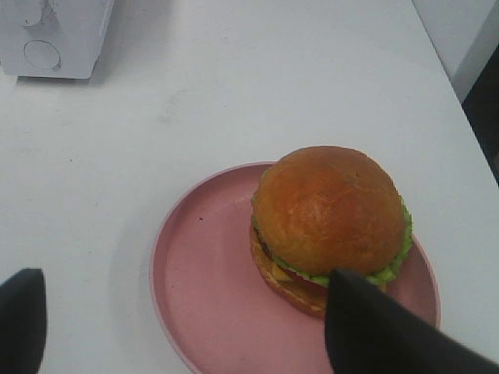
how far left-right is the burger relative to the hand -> right: 3.5 inches
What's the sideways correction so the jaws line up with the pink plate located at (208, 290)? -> right: 0.8 inches
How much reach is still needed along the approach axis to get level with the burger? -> about 6.3 inches
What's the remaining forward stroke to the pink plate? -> about 8.4 inches
